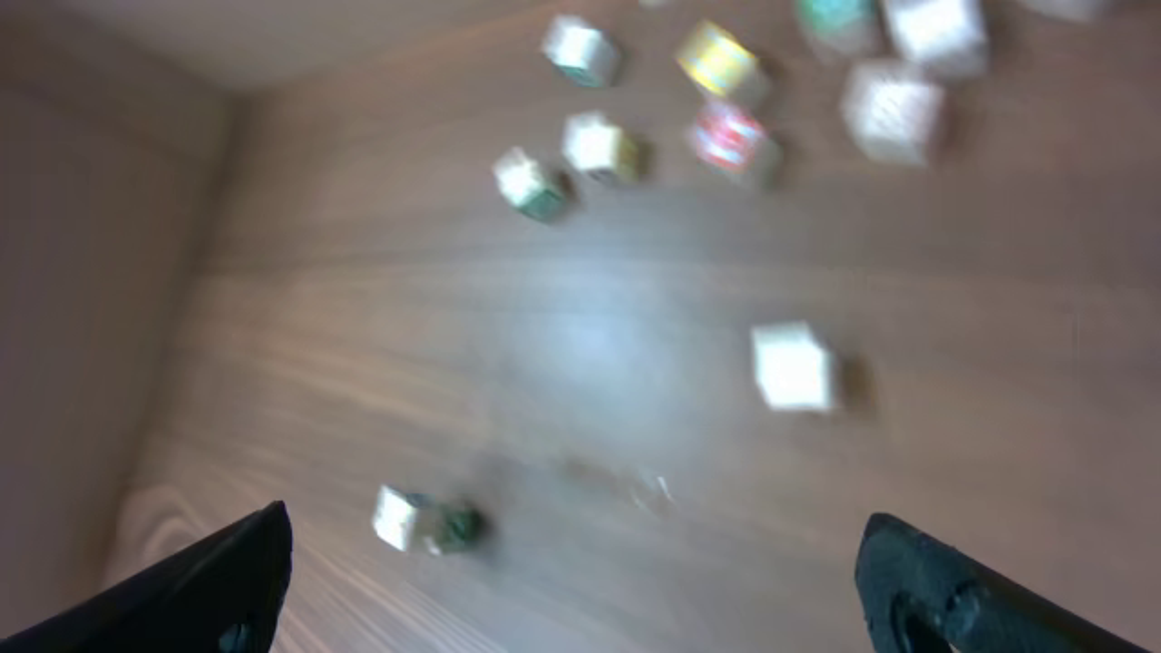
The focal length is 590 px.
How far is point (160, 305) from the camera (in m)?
0.832
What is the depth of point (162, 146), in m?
0.817
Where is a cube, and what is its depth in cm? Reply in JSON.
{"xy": [893, 102], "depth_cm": 29.6}
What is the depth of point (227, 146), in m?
0.880
